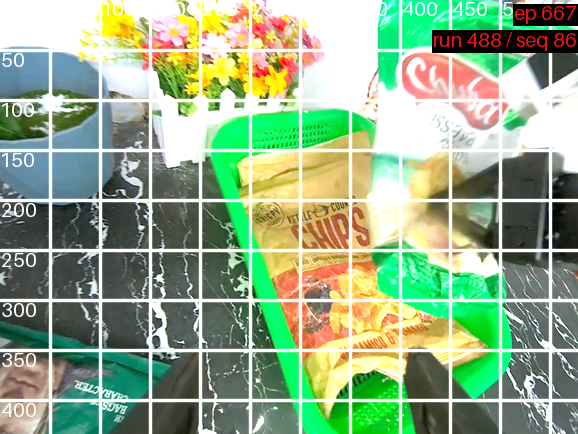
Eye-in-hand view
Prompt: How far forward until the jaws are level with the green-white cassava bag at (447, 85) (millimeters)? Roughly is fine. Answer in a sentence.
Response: To be level with the green-white cassava bag at (447, 85), the gripper must still advance 190 mm.

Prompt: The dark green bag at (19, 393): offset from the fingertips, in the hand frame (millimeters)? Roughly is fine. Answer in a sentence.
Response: Your fingertips get to the dark green bag at (19, 393) if you move the hand 242 mm to the left, 164 mm down and 91 mm forward.

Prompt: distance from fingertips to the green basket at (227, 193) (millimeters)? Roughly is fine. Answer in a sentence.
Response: The green basket at (227, 193) sits 263 mm from the gripper's fingertips.

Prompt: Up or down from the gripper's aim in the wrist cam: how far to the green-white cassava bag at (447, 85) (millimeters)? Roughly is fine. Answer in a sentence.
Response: Looking through the wrist camera, the vertical separation between the gripper's forward line and the green-white cassava bag at (447, 85) is 51 mm up.

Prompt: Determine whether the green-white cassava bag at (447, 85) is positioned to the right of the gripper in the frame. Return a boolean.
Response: True

